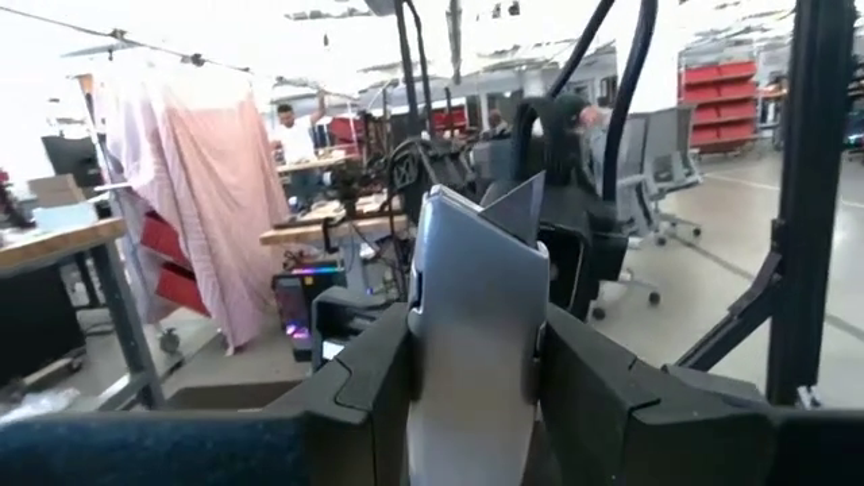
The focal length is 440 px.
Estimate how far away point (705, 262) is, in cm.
314.6
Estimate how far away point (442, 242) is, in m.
0.09
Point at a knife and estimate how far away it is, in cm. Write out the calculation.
Location: (475, 331)
Opposite edges: (410, 331), (540, 332)
Apparent size = √((540 - 410)² + (332 - 331)²) = 130 px
True size ≈ 2.7 cm
Depth = focal length × true size / apparent size = 440 × 2.7 / 130 = 9.1 cm
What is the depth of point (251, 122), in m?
3.13
